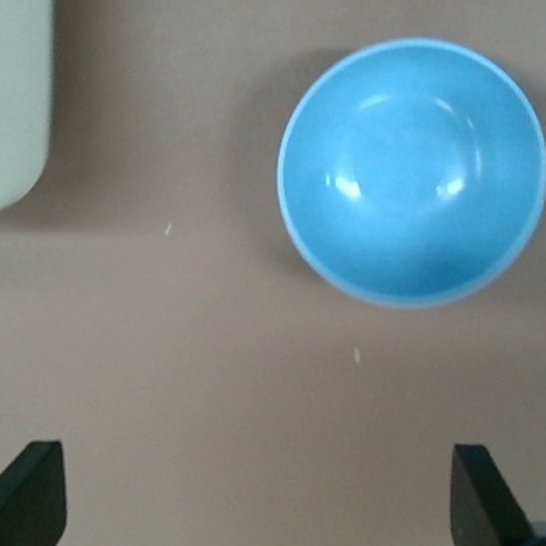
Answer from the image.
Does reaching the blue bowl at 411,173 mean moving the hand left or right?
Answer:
Right.
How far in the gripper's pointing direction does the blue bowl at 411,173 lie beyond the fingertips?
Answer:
Approximately 21.0 cm.
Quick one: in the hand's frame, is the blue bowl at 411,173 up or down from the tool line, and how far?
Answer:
Up: 7.8 cm.
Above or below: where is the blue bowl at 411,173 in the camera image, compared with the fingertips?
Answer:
Above.
